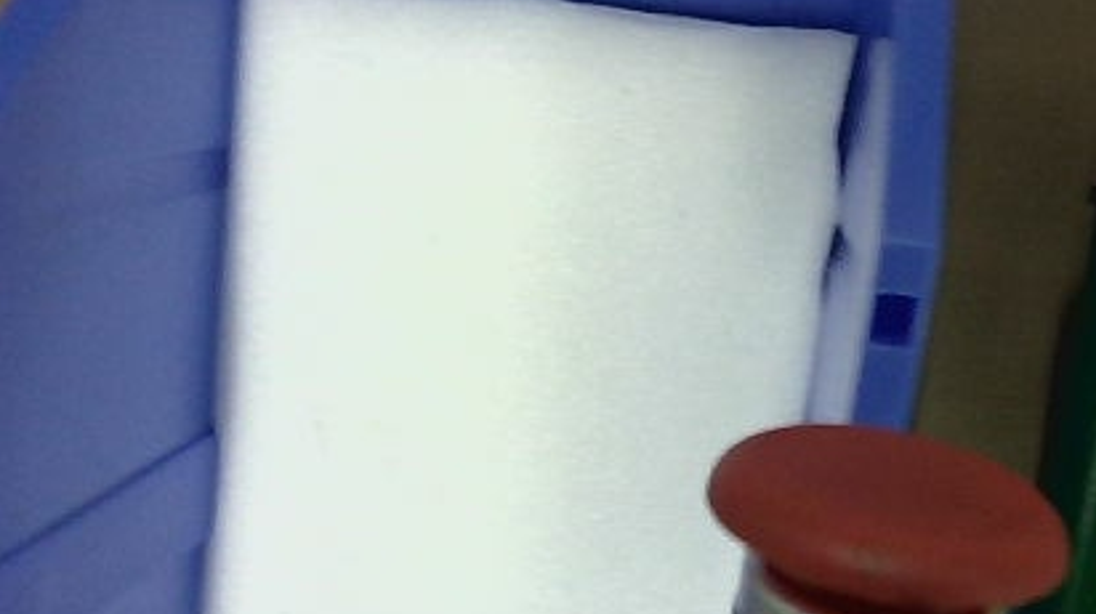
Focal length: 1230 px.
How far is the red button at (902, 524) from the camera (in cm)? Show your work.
Real size ~ 4.0 cm
Opposite edges: (711, 491), (1068, 553)
Apparent size = sqrt((1068 - 711)**2 + (553 - 491)**2) = 362 px
Distance from the camera = focal length * real size / apparent size = 1230 * 4.0 / 362 = 13.6 cm
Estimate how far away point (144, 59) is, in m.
0.31
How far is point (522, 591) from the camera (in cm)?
38.0
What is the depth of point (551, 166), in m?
0.35
